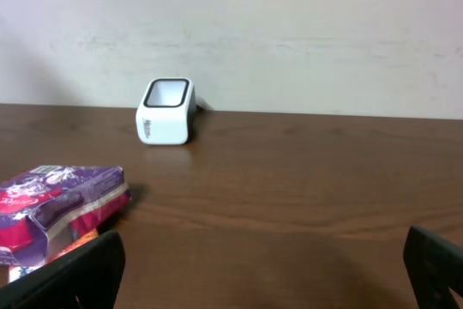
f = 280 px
(1) What's the approach-axis offset to the large packet at (51, 204) from the fingertips? Use a full sentence.
Solution: For the fingertips to be even with the large packet at (51, 204), the arm must advance 5.3 inches.
(2) Relative to my gripper, is the large packet at (51, 204) on the left or the right? Use a full sentence.
Solution: The large packet at (51, 204) is positioned to the gripper's left.
